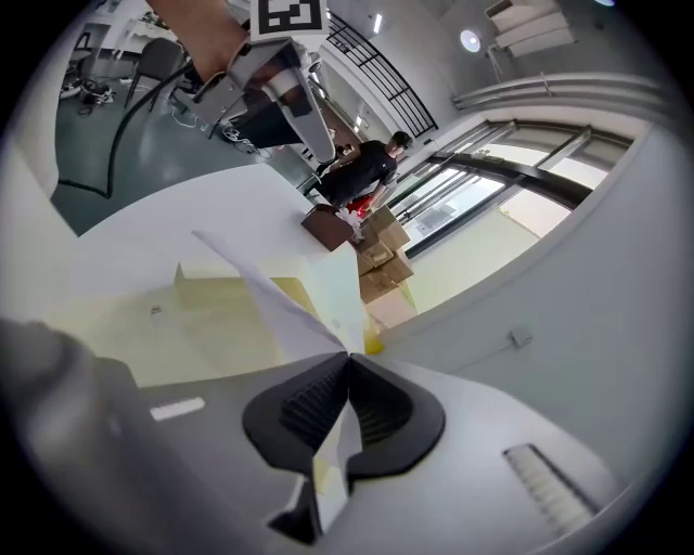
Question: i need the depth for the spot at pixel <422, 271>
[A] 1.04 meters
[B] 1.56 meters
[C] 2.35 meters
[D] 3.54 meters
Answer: B

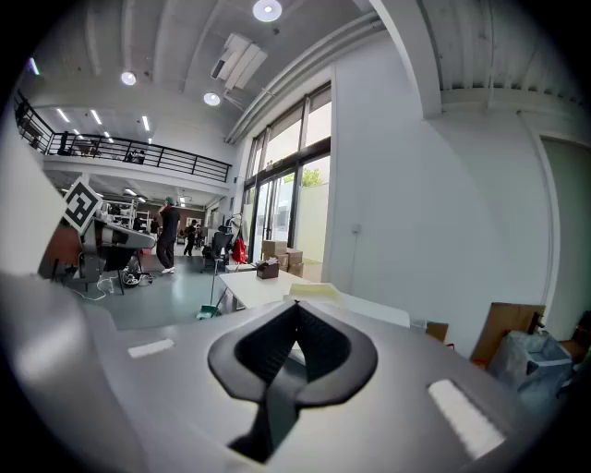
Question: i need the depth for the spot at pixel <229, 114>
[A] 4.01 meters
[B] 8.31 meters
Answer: A

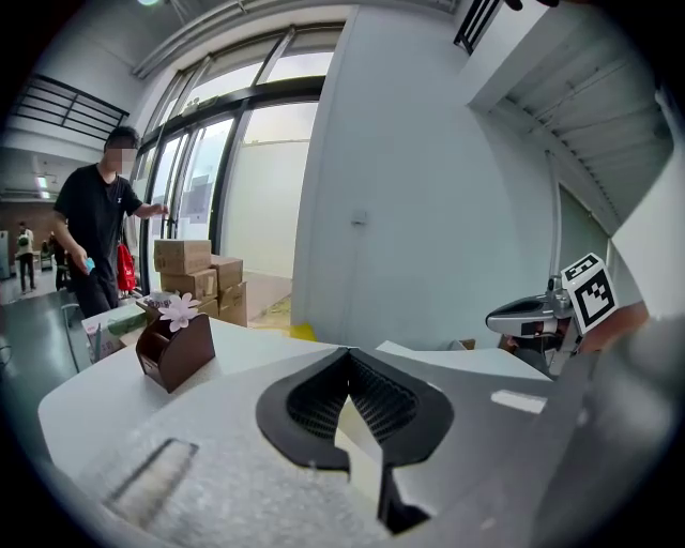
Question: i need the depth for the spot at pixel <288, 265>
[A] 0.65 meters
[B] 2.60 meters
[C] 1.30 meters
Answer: C

